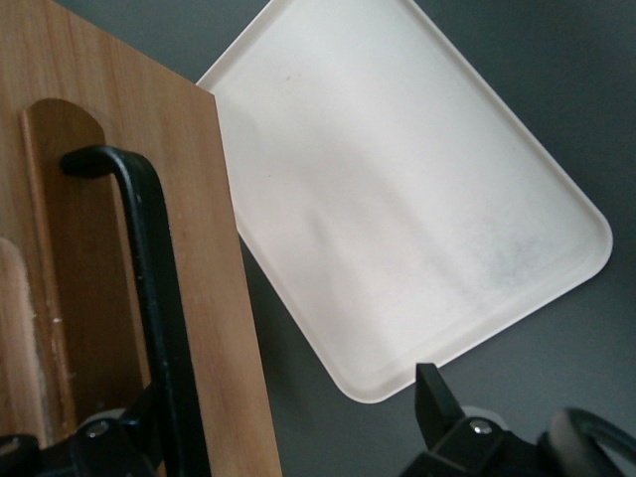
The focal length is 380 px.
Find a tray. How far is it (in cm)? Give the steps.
Position in the image: (409, 221)
Edge pixels: (253, 252), (497, 96)
Apparent size = √((497 − 253)² + (252 − 96)²) = 290 px
True size ≈ 27.3 cm
Depth = focal length × true size / apparent size = 380 × 27.3 / 290 = 35.8 cm
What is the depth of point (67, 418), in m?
0.12
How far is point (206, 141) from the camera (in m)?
0.23
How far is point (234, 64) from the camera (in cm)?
41.3
